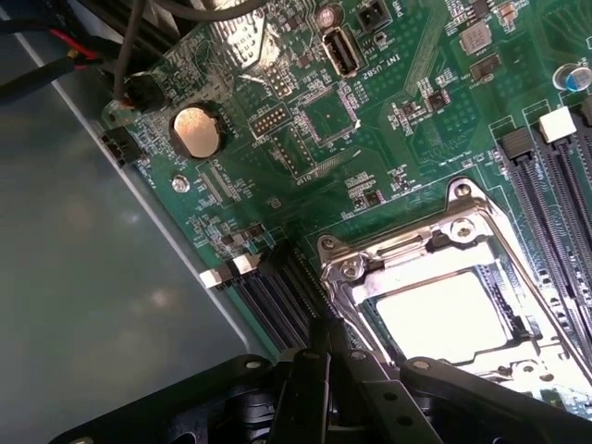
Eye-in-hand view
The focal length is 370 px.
How far away does the surface at (x=517, y=119) sit from the point where this was shot, in cm?
11.4 cm
How far away does the surface at (x=571, y=105) sit from the point where this was shot, in cm?
10.9 cm
How far away does the surface at (x=319, y=253) sit from the point where this was shot, in cm?
15.6 cm
How far away does the surface at (x=539, y=309) sit from the point where this was shot, in cm?
13.8 cm
How far away does the surface at (x=427, y=320) sit from the point where this was shot, in cm?
14.8 cm
How far away does the surface at (x=263, y=342) sit from the point where this was shot, in cm?
19.1 cm
How far is it from the surface at (x=539, y=309) over to the surface at (x=319, y=253), in cm?
8.8 cm
28 cm — is the surface at (x=426, y=349) closer than that to the camera? Return a boolean.
True
